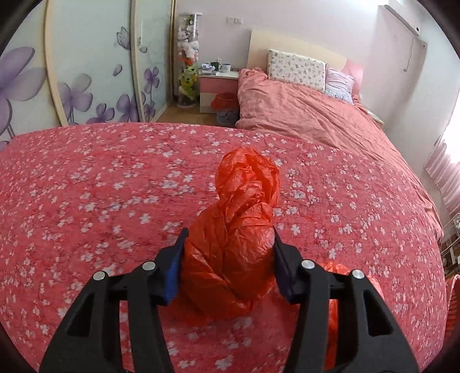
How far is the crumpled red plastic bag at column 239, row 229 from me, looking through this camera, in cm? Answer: The crumpled red plastic bag at column 239, row 229 sits about 9.3 centimetres away.
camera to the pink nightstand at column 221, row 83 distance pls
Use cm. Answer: I'd say 157.9 centimetres.
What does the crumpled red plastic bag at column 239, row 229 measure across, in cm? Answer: That'd be about 5.0 centimetres.
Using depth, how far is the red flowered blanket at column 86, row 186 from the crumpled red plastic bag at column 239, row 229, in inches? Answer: 7.1 inches or so.
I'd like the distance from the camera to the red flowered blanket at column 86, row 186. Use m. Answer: Depth: 0.154 metres.
